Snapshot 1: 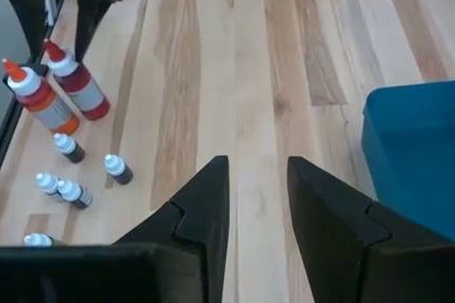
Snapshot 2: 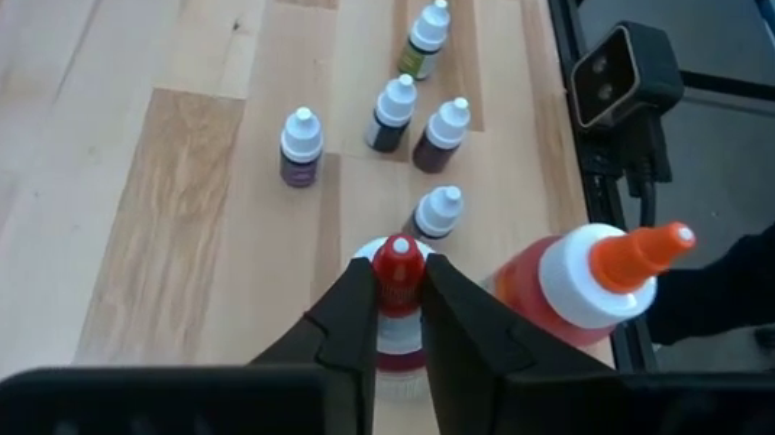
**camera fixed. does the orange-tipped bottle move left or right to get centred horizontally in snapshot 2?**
Left.

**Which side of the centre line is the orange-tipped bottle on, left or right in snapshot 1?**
Left.

